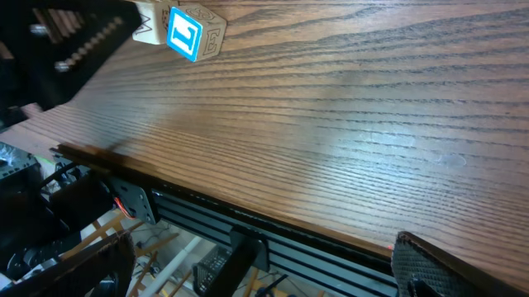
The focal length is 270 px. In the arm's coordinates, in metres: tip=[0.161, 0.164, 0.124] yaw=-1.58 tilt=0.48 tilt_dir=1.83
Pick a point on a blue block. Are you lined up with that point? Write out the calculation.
Blue block: pixel (186, 33)
Where the gripper would land: (346, 108)
Error right in the picture ≈ -0.117 m
Error up in the picture ≈ 0.049 m
Picture right, in the arm's axes = (cos(yaw), sin(yaw)) = (cos(-1.58), sin(-1.58)) = (-0.009, -1.000)
Picture up, in the arm's axes = (-sin(yaw), cos(yaw)) = (1.000, -0.009)
Move = error right × picture right + error up × picture up = -0.117 × (-0.009, -1.000) + 0.049 × (1.000, -0.009) = (0.050, 0.117) m
Target = tip + move = (0.161, 0.164) + (0.050, 0.117) = (0.211, 0.281) m
Distance to move = √(0.050² + 0.117²) = 0.127 m
Lined up (within 0.02 m)? 0.127 ≥ 0.02, so no
